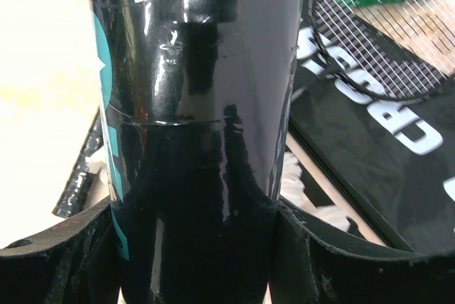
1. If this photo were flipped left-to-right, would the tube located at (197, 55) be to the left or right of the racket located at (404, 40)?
Right.
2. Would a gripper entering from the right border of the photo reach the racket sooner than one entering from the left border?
Yes.
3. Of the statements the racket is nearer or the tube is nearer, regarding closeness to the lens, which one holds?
The tube is nearer.
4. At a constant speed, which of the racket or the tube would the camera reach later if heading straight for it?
The racket.
